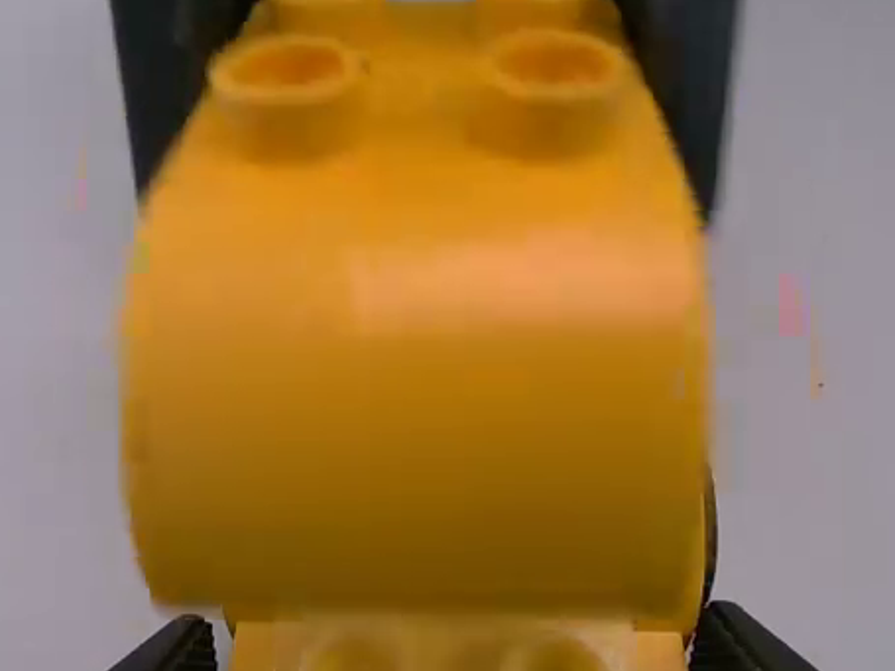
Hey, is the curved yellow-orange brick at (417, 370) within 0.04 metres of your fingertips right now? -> no
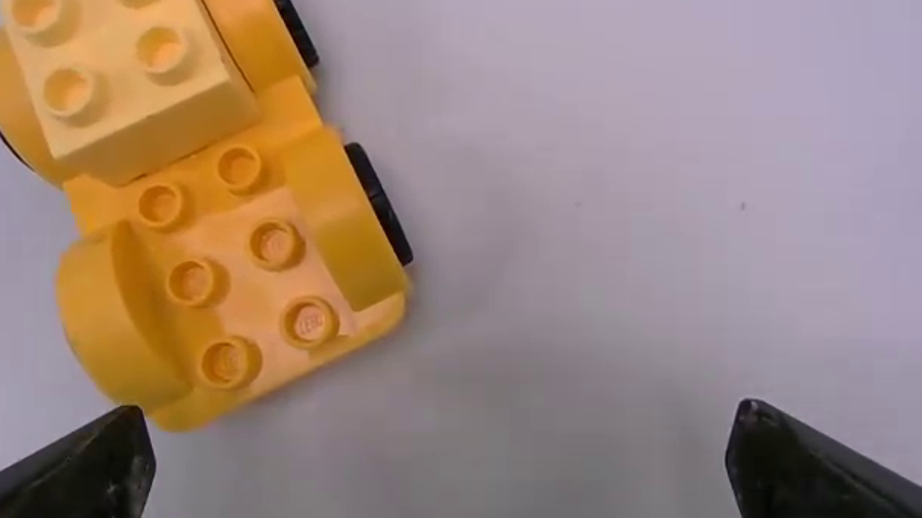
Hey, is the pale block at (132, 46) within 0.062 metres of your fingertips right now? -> no
